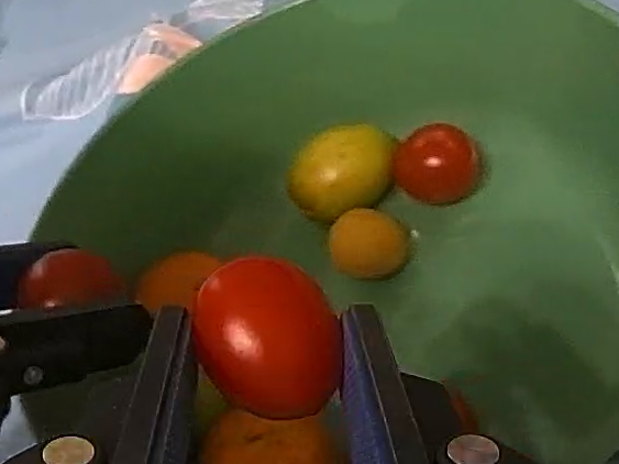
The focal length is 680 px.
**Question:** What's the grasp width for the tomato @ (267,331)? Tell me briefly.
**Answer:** Around 25 mm, I'd say.

